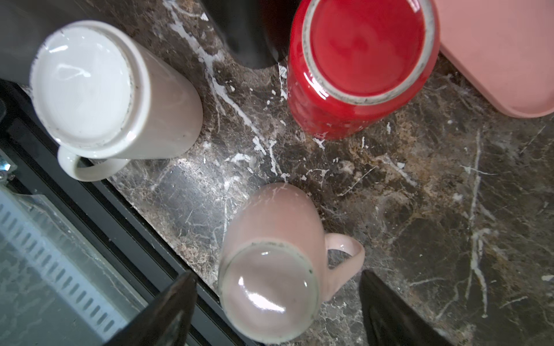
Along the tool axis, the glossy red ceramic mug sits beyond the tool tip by 6.1 centimetres.
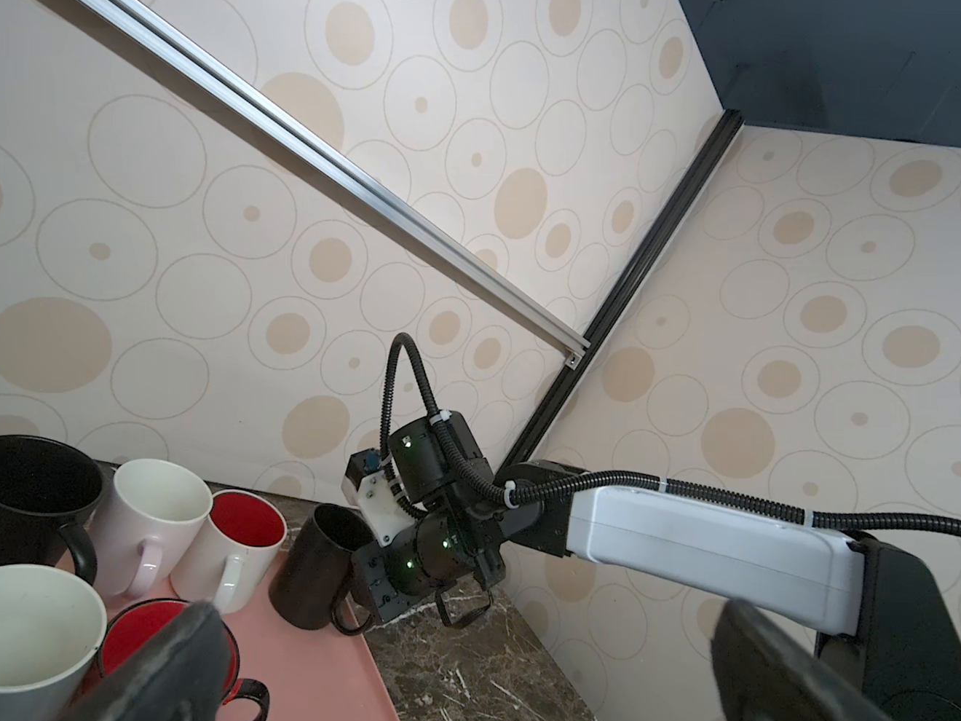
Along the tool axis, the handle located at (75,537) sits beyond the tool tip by 19.4 centimetres.
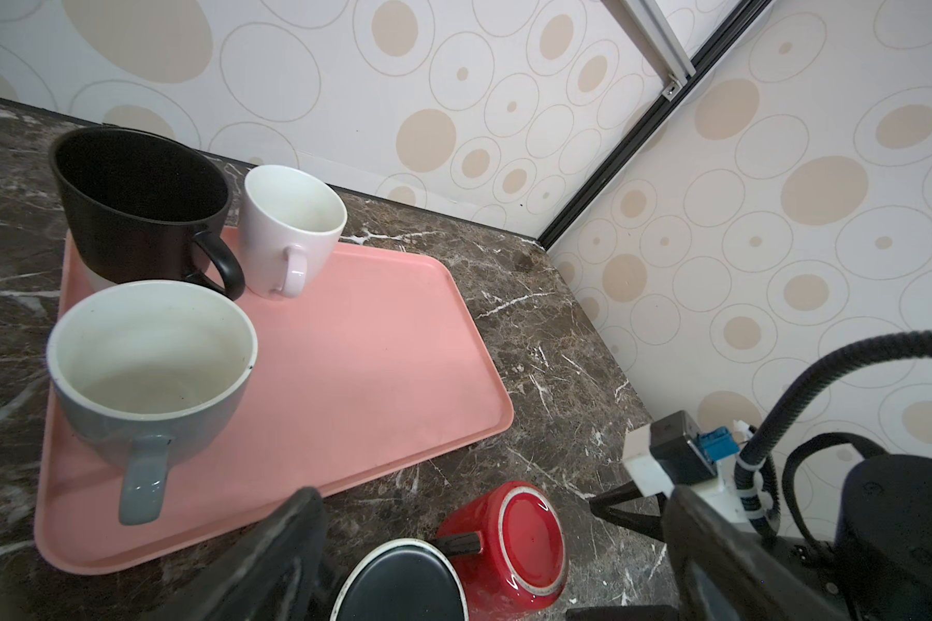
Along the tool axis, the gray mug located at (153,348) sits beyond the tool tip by 12.5 centimetres.
